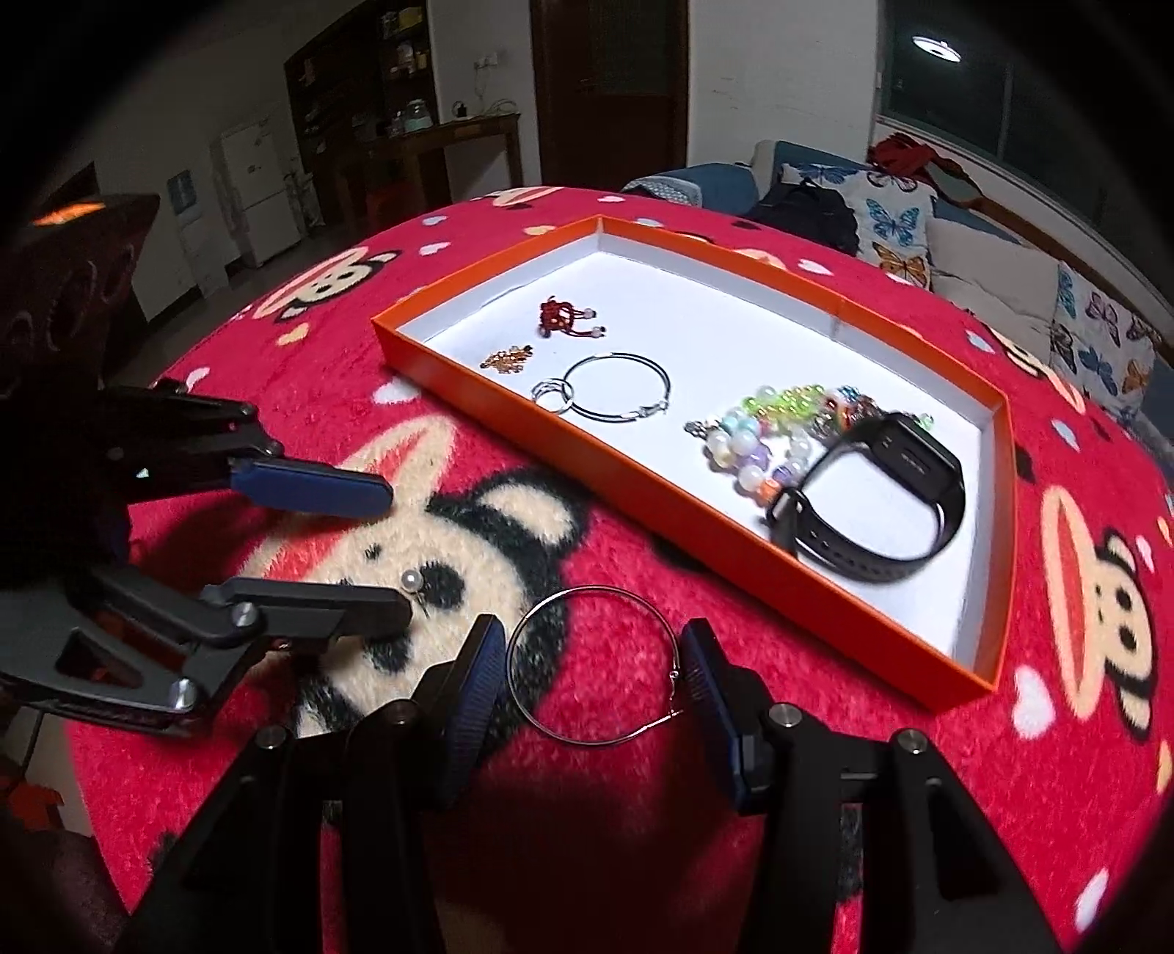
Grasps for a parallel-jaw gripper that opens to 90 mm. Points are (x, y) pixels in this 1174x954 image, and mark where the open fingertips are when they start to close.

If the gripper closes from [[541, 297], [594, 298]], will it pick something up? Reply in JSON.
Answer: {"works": false, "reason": "misses"}

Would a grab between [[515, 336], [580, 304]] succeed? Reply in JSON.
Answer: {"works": true}

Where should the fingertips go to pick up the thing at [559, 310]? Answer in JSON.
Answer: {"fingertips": [[519, 321], [599, 324]]}

